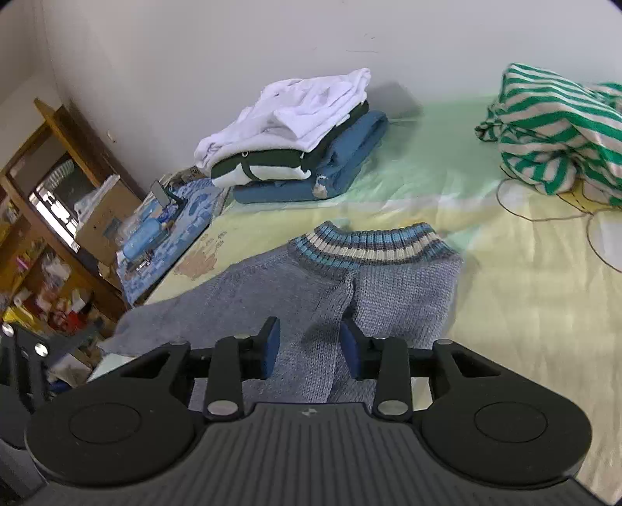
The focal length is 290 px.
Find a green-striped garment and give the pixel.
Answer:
(556,132)

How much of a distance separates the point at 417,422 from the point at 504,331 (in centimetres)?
13.1

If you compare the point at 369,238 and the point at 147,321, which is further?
the point at 147,321

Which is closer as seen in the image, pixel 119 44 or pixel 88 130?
pixel 119 44

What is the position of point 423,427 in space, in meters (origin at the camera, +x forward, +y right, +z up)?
(0.049, 0.023, -0.036)

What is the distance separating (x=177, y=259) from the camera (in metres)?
0.617

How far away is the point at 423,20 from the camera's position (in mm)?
275

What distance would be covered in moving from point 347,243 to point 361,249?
0.017 m

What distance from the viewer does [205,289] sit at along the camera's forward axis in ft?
1.089

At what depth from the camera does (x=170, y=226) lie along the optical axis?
764mm

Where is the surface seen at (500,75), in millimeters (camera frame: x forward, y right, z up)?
(275, 257, 243)

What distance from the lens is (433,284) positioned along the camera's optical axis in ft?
0.572

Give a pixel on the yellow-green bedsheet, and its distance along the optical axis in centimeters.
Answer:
(525, 311), 14.2 centimeters

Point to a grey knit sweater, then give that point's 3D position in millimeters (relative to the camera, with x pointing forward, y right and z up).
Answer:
[311,288], at (247, 0, -30)

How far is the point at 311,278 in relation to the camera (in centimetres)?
25.6

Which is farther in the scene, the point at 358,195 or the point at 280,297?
the point at 358,195

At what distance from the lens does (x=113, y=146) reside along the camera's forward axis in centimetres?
148.2

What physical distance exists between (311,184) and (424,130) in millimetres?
180

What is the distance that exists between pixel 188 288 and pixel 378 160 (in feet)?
1.047

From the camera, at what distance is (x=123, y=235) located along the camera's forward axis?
1.073 meters
